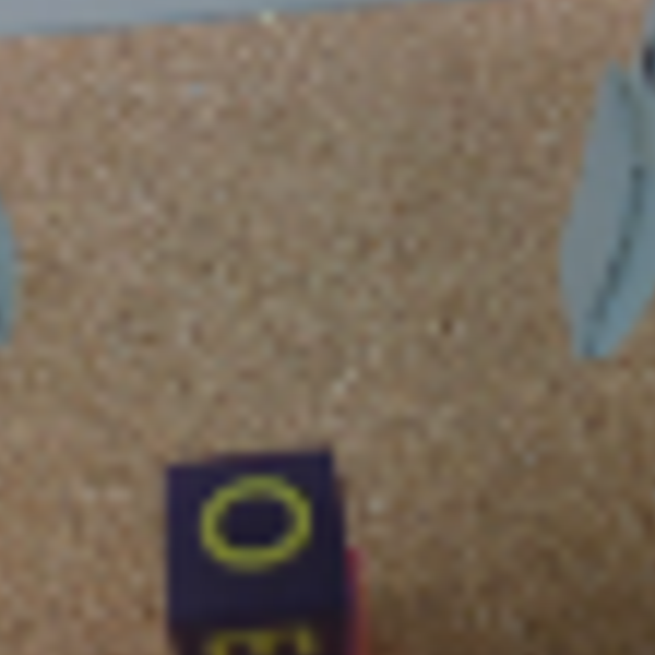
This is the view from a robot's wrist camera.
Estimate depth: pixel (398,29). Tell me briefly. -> Pixel (398,29) has a depth from the camera of 44.9 cm.
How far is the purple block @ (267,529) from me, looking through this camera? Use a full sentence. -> The image puts the purple block @ (267,529) at a depth of 24.5 cm.
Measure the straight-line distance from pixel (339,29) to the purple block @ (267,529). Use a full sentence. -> The real-world distance between pixel (339,29) and the purple block @ (267,529) is approximately 25.2 cm.
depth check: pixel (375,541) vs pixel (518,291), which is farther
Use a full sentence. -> Out of pixel (375,541) and pixel (518,291), the one further from the camera is pixel (518,291).
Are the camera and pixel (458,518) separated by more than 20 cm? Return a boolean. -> True
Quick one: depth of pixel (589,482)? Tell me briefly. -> Pixel (589,482) appears at a camera distance of 33.3 cm.
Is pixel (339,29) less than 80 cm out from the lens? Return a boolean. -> True
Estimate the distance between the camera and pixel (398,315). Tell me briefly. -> The range from the camera to pixel (398,315) is 36.9 cm.
